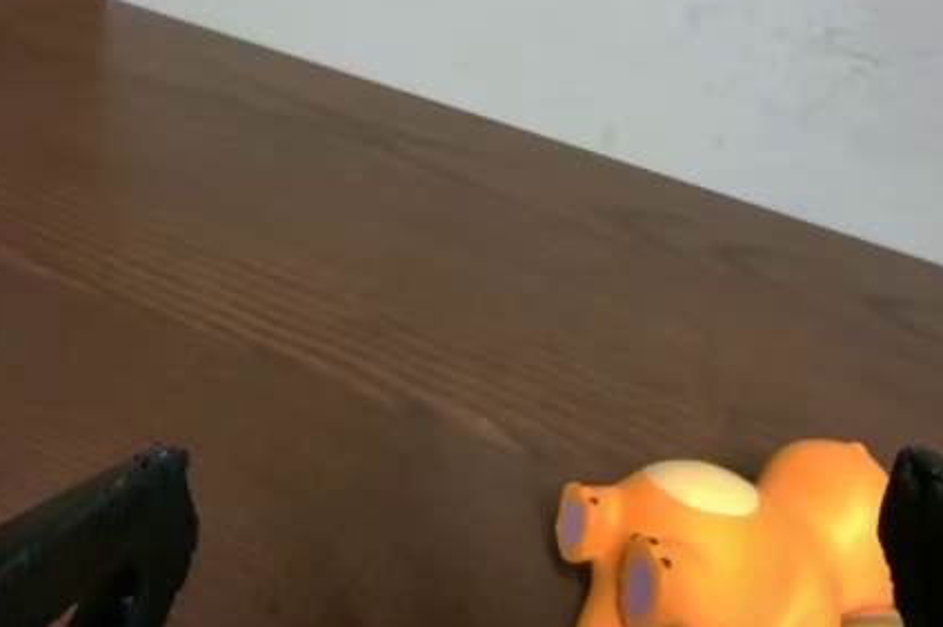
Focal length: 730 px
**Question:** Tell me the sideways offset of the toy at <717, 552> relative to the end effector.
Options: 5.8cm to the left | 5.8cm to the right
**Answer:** 5.8cm to the right

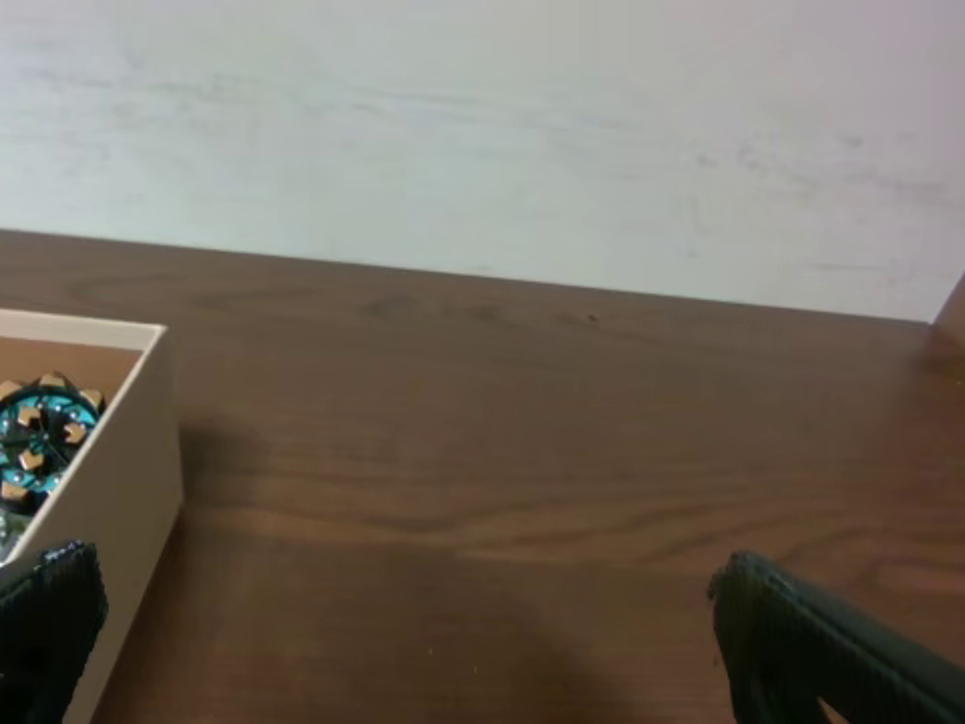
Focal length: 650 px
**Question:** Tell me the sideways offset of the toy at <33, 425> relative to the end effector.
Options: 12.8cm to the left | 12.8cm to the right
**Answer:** 12.8cm to the left

